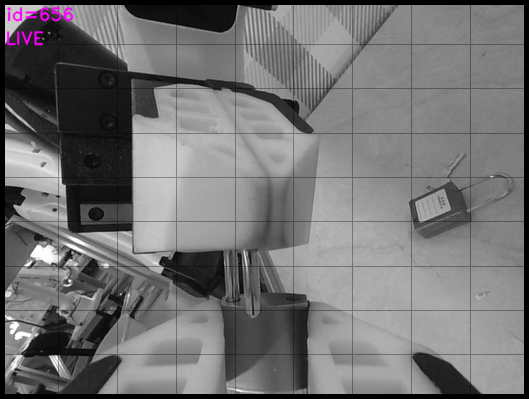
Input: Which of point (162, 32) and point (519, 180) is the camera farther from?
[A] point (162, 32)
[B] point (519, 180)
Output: B
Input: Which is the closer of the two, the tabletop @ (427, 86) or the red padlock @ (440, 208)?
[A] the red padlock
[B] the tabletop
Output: A
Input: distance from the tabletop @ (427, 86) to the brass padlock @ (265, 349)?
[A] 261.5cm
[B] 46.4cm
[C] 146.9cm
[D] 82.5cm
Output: B
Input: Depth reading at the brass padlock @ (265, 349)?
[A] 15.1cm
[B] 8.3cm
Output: B
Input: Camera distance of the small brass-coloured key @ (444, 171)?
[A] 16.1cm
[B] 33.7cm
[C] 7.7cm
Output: B
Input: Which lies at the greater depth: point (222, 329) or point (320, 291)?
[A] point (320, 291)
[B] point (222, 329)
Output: A
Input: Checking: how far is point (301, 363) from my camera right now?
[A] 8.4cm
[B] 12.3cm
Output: A
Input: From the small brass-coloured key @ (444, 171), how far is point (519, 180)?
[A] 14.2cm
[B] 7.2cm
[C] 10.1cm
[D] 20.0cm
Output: B
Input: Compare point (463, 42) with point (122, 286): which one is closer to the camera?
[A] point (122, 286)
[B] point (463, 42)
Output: B
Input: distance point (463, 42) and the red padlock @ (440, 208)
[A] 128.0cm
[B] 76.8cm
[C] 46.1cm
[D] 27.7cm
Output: D
